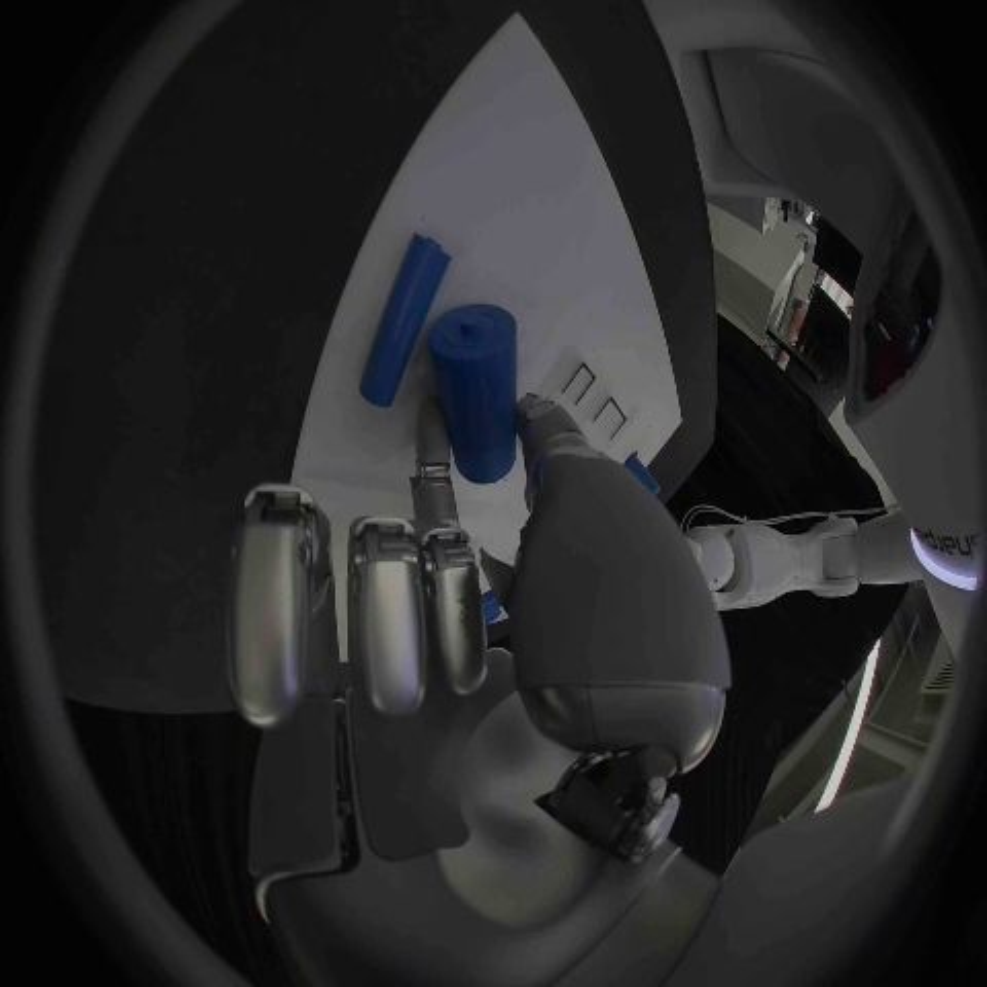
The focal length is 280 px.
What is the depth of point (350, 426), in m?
0.110
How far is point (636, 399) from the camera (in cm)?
21.9
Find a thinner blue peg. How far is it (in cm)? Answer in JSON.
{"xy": [401, 319], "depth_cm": 8.2}
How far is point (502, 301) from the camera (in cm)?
11.3
